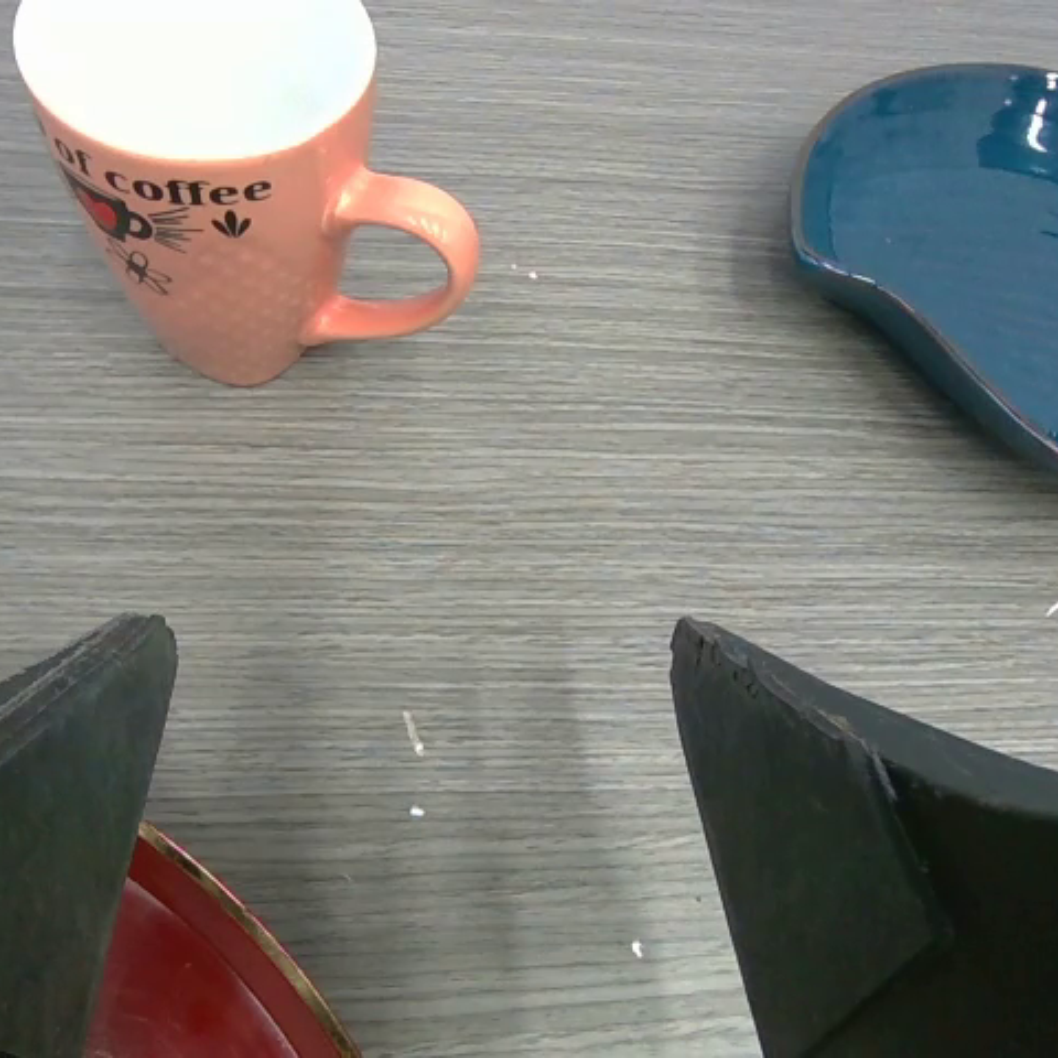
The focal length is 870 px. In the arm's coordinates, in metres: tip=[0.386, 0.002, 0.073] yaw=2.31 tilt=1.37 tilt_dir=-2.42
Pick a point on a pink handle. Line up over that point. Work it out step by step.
Pink handle: at (382, 199)
Going straight down, the gripper lands at: (404, 731)
Offset right in the image ≈ -0.008 m
Offset up in the image ≈ 0.092 m
Image right, in the arm's axes = (cos(yaw), sin(yaw)) = (cos(2.31), sin(2.31)) = (-0.674, 0.739)
Image up, in the arm's axes = (-sin(yaw), cos(yaw)) = (-0.739, -0.674)
Move = offset right * image right + offset up * image up = -0.008 * (-0.674, 0.739) + 0.092 * (-0.739, -0.674) = (-0.063, -0.068) m
Target = tip + move = (0.386, 0.002) + (-0.063, -0.068) = (0.323, -0.066) m
Distance to move = sqrt((-0.063)^2 + (-0.068)^2) = 0.093 m
Already lined up (within 0.02 m)? 0.093 >= 0.02, so no
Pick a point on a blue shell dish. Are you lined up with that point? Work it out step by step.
Blue shell dish: at (970, 197)
Going straight down, the gripper lands at: (404, 731)
Offset right in the image ≈ 0.182 m
Offset up in the image ≈ 0.171 m
Image right, in the arm's axes = (cos(yaw), sin(yaw)) = (cos(2.31), sin(2.31)) = (-0.674, 0.739)
Image up, in the arm's axes = (-sin(yaw), cos(yaw)) = (-0.739, -0.674)
Move = offset right * image right + offset up * image up = 0.182 * (-0.674, 0.739) + 0.171 * (-0.739, -0.674) = (-0.249, 0.019) m
Target = tip + move = (0.386, 0.002) + (-0.249, 0.019) = (0.137, 0.021) m
Distance to move = sqrt((-0.249)^2 + 0.019^2) = 0.250 m
Lined up (within 0.02 m)? 0.250 >= 0.02, so no
